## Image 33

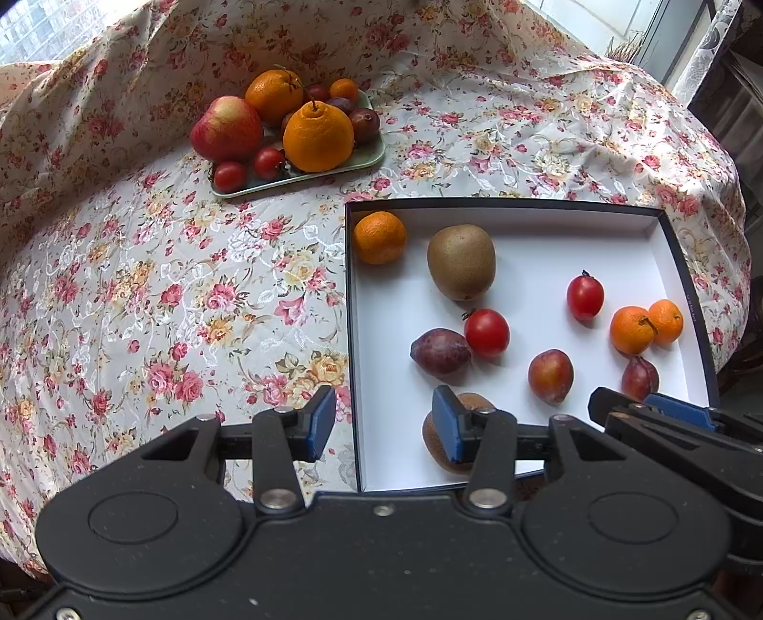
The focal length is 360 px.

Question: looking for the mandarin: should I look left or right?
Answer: right

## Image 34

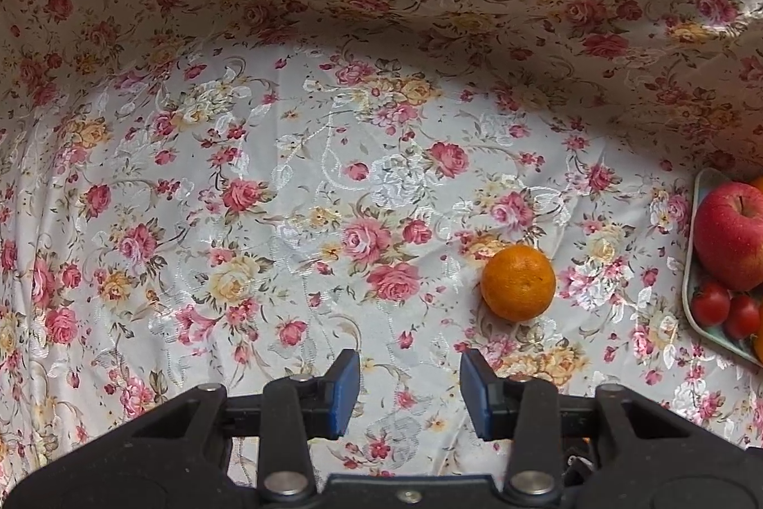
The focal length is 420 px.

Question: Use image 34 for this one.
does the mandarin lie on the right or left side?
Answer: right

